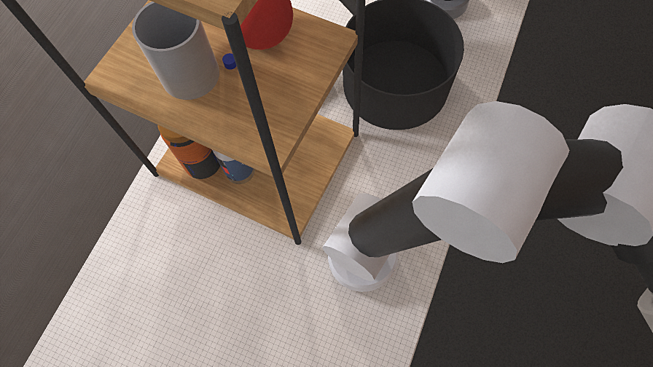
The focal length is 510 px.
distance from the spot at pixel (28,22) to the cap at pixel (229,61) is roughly 213 mm
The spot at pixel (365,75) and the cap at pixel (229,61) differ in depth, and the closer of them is the cap at pixel (229,61).
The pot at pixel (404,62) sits 951 mm from the camera.
